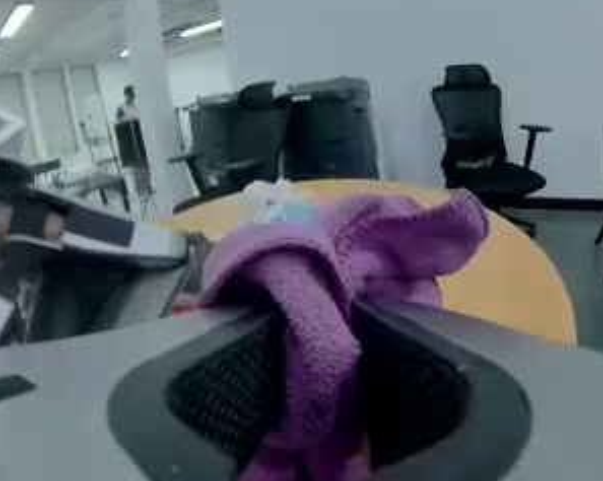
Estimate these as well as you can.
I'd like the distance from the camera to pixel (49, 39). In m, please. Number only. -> 3.07
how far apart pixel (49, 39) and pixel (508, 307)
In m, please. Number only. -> 5.51
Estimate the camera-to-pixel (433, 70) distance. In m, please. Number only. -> 1.78
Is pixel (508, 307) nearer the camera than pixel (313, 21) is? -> yes
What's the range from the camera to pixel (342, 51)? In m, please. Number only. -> 2.00
